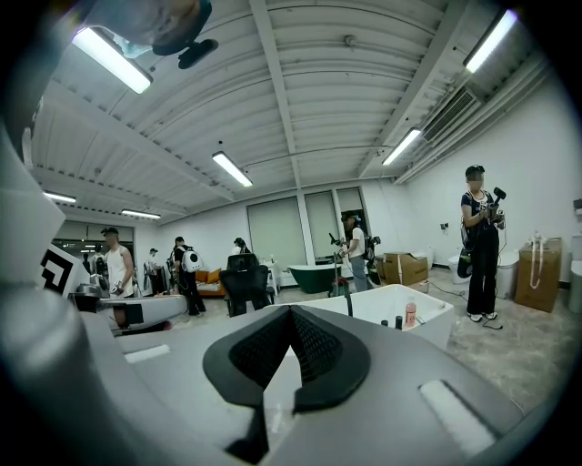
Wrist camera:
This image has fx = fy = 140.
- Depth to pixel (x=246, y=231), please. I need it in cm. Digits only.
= 380
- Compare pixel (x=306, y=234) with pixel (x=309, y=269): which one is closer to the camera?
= pixel (x=309, y=269)
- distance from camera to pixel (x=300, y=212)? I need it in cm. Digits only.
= 372
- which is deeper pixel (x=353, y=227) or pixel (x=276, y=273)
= pixel (x=276, y=273)
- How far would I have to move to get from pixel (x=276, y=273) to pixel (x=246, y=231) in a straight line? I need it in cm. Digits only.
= 145
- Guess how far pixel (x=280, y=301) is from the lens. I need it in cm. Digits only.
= 283
